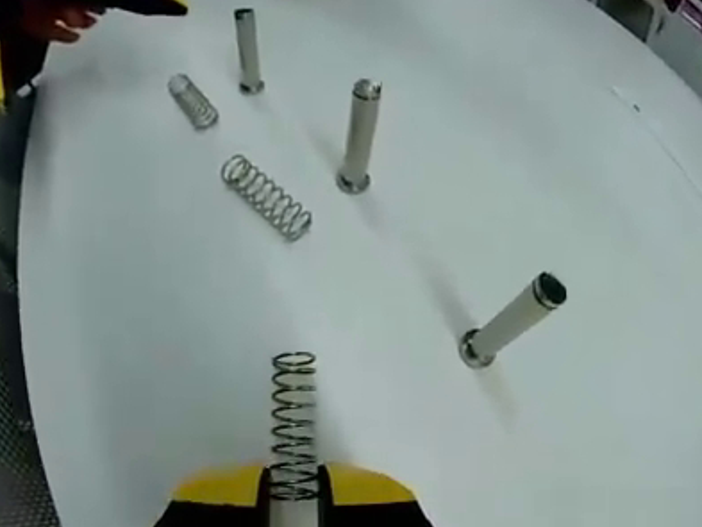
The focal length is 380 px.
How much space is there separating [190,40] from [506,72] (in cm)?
28.0

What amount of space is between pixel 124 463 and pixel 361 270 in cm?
12.5

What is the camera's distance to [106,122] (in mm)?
208

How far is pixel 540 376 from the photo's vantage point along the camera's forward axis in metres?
0.146

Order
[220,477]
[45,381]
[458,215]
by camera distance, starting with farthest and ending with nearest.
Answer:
[458,215] → [45,381] → [220,477]

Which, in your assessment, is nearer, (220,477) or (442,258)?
(220,477)

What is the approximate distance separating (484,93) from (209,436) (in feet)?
0.942

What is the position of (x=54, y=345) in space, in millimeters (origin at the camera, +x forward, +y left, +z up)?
(129, 132, -34)

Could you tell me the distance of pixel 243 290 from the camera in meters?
0.151

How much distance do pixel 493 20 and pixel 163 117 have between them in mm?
410

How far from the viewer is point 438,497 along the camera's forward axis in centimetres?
11.7

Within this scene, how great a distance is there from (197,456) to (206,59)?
276 millimetres

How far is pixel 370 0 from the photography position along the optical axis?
352mm

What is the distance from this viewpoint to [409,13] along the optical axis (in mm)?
342

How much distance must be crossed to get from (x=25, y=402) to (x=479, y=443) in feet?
0.703

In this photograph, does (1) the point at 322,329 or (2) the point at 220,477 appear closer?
(2) the point at 220,477

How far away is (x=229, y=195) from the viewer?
0.178 metres

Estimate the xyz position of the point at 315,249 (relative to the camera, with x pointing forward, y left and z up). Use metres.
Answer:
(0.165, 0.015, 0.006)

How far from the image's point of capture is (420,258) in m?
0.169

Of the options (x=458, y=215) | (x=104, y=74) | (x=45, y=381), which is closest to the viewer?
(x=45, y=381)

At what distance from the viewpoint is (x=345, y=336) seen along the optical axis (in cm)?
14.6

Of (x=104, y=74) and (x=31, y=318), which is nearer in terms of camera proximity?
(x=31, y=318)

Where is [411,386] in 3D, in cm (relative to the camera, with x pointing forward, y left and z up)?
(13.8, -2.4, -4.6)
